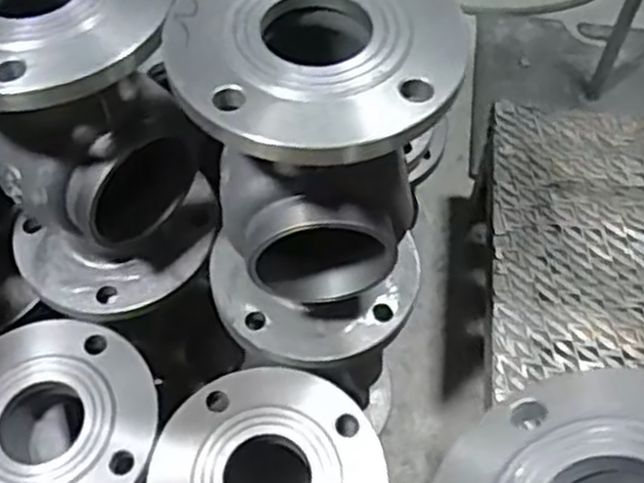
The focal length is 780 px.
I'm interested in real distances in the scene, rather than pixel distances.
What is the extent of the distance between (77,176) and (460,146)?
713 millimetres

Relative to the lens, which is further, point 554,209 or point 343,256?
point 554,209

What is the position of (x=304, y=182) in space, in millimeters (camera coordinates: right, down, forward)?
(-11, -37, 493)

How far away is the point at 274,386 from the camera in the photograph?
0.63m

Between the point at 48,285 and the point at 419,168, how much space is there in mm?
358

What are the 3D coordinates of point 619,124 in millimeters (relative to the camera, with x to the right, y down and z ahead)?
(337, -133, 889)

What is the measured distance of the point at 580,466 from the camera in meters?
0.38

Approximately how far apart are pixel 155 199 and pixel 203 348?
1.219 feet

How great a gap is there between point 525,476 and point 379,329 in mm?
258

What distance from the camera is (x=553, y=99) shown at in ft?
3.83

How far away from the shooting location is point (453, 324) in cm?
97.0

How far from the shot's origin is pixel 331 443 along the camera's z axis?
0.60 meters

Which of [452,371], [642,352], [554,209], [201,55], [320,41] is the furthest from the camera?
[452,371]

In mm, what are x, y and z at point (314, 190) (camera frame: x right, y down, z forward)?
(-5, -32, 491)

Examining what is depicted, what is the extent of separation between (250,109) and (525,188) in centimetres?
49.0

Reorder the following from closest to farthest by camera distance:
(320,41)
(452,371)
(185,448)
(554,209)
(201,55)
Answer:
(201,55), (320,41), (185,448), (554,209), (452,371)

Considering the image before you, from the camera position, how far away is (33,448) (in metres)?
0.66

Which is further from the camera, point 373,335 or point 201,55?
point 373,335

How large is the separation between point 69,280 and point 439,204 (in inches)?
22.13

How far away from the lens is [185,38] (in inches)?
17.49

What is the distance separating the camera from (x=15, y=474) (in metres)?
0.59

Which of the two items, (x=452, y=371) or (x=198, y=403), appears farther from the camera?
(x=452, y=371)

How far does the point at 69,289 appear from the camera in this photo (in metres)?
0.65
